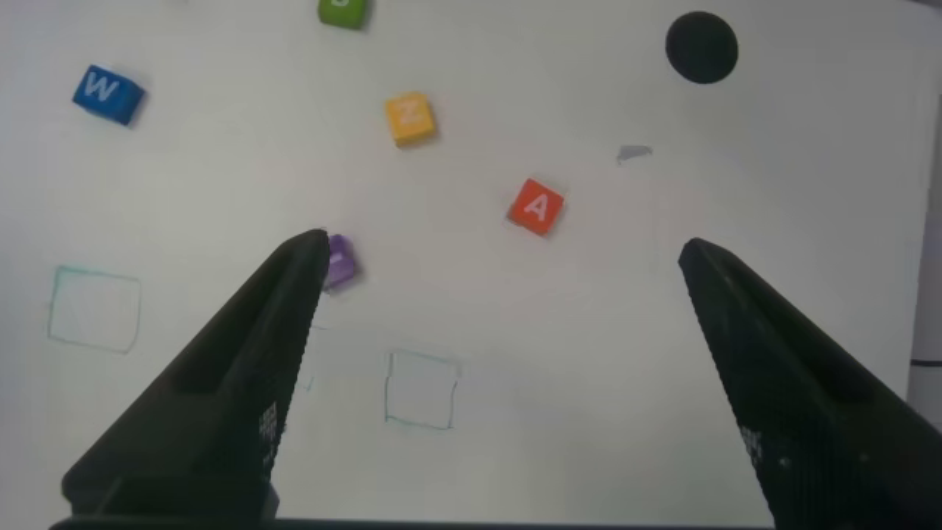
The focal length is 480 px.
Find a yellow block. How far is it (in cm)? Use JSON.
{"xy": [409, 118], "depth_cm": 33.3}
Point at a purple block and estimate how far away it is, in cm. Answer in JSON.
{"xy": [342, 271], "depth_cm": 32.1}
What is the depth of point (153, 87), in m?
0.337
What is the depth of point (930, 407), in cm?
36.4
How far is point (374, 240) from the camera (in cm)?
34.0
